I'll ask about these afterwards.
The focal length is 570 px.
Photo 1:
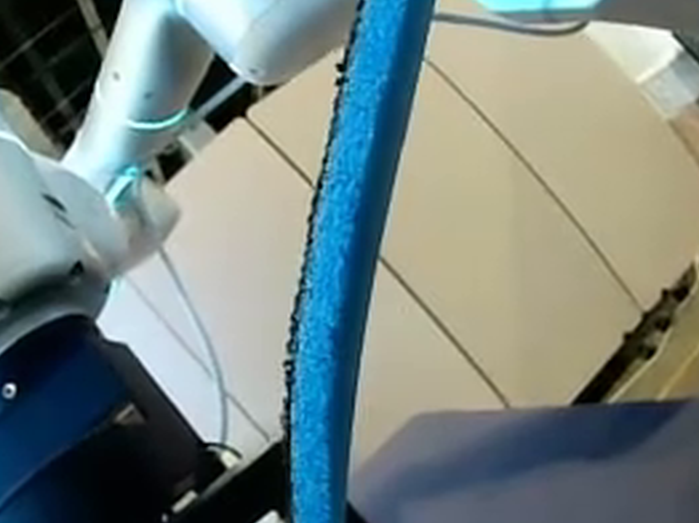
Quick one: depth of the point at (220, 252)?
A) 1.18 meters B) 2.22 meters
B)
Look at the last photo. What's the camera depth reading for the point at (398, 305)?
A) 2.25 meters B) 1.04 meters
A)
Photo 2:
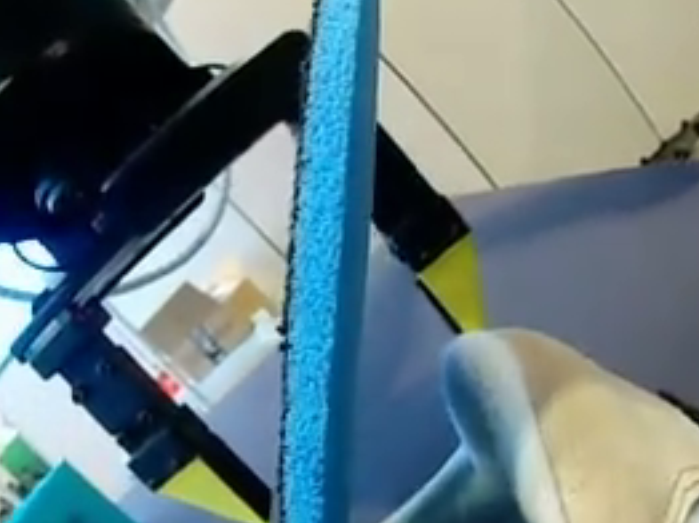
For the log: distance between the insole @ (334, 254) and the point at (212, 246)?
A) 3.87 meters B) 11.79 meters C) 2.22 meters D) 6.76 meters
C)
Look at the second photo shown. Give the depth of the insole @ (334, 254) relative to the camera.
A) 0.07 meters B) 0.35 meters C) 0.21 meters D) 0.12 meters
A)
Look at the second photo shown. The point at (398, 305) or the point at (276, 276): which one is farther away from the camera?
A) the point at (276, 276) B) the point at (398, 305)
A)
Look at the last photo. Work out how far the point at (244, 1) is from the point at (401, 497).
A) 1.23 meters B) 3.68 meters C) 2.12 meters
C)
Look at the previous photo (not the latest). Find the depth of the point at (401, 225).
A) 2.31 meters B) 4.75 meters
A)
